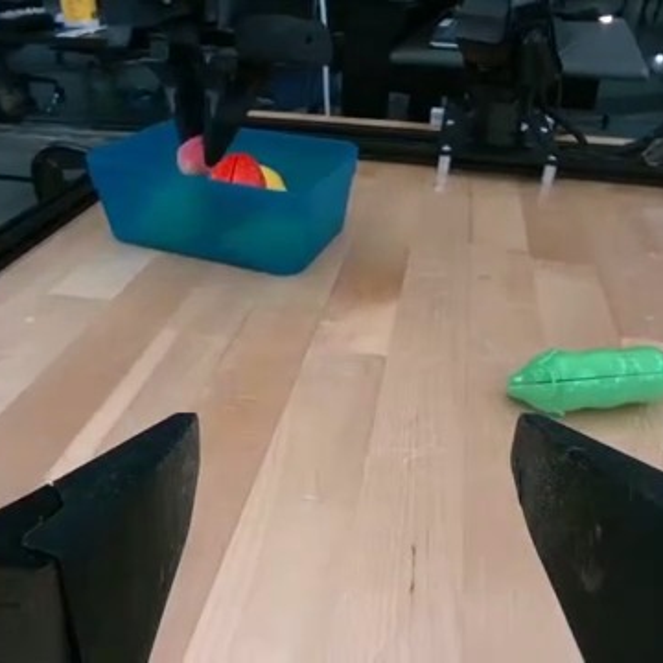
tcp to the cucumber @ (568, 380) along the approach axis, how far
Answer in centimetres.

17.8 cm

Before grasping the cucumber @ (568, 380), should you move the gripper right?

yes

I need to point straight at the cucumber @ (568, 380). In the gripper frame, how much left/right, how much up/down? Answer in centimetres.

12.2 cm right, then 6.7 cm down

